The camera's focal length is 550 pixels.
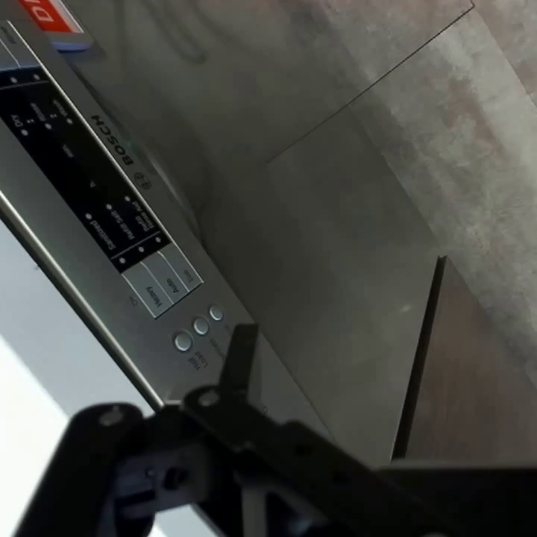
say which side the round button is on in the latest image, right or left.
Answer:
Left
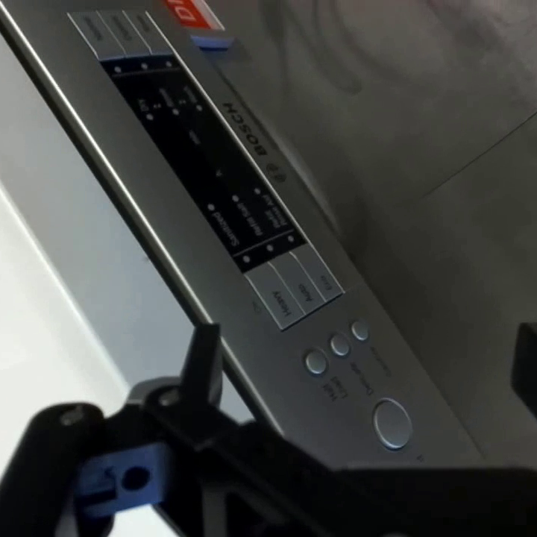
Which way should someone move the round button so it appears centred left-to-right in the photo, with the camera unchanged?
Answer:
Left
